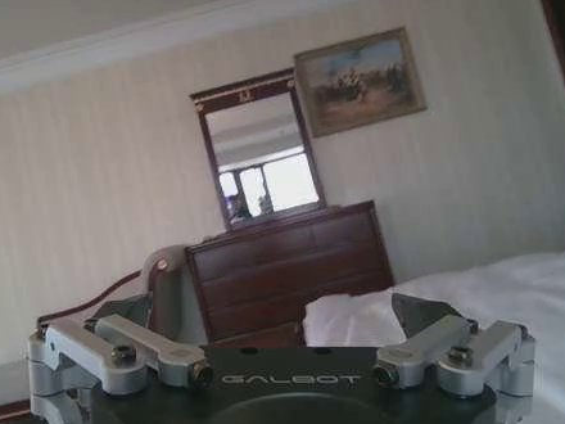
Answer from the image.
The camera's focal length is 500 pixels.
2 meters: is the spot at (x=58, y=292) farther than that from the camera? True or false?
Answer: True.
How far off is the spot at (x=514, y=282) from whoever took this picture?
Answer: 1.21 meters.
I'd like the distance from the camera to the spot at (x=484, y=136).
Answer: 3.51 meters.
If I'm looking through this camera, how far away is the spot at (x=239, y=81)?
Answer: 3.40 meters.
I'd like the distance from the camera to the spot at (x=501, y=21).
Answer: 3.52 meters.
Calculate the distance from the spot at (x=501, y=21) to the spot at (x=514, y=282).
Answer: 2.92 meters.
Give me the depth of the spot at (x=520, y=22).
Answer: 3.52 meters.
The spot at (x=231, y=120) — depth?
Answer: 3.43 meters.
